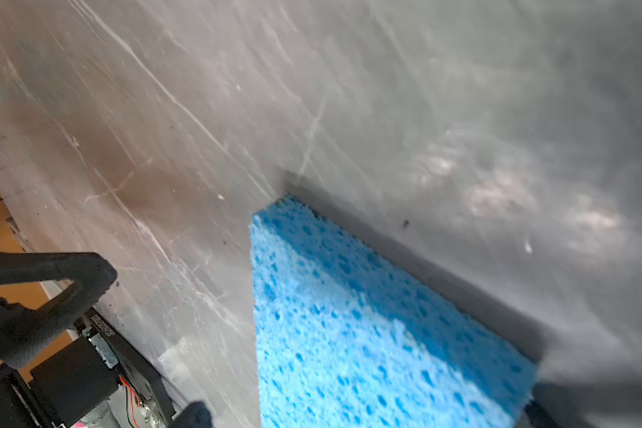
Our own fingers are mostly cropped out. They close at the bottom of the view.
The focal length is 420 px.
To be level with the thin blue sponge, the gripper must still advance 0.9cm.
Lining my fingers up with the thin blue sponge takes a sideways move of 0.7cm to the right.
